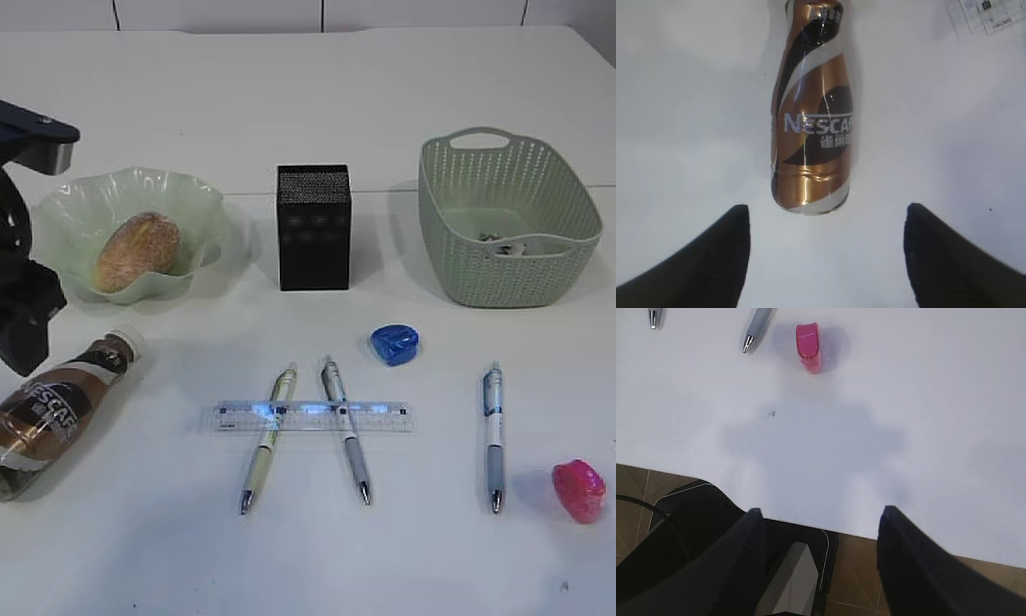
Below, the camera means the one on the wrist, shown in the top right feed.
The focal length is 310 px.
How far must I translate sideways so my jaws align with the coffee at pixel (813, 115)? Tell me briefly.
For the coffee at pixel (813, 115): 0.8 centimeters left.

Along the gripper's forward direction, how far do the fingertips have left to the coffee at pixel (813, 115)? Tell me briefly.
Roughly 8.6 centimeters ahead of the tips.

